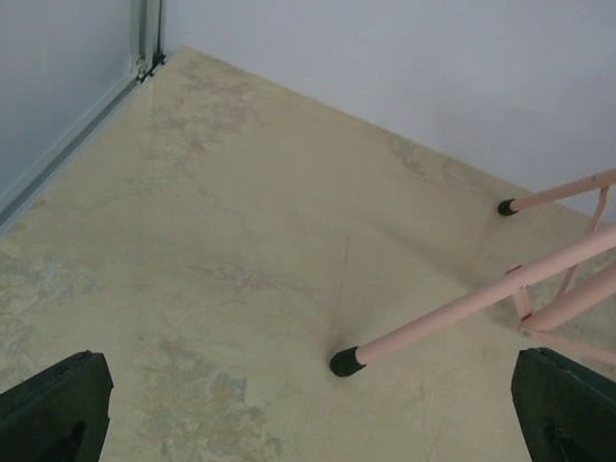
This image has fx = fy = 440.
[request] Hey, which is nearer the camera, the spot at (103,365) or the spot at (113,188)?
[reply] The spot at (103,365)
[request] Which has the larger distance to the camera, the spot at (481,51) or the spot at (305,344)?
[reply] The spot at (481,51)
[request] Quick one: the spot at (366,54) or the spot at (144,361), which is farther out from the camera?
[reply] The spot at (366,54)
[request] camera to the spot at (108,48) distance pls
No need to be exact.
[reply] 47 cm
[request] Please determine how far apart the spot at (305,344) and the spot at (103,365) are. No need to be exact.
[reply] 28 cm
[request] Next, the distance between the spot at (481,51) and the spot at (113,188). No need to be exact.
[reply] 40 cm
